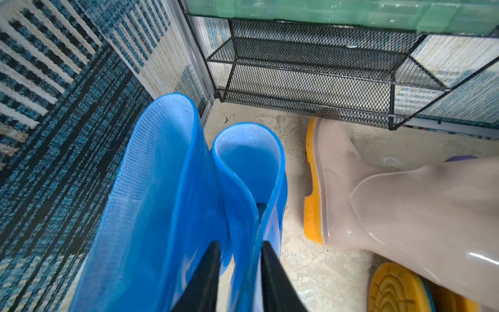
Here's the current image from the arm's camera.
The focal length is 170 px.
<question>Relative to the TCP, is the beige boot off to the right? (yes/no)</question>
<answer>Yes.</answer>
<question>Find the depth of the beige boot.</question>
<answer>Around 20 centimeters.</answer>
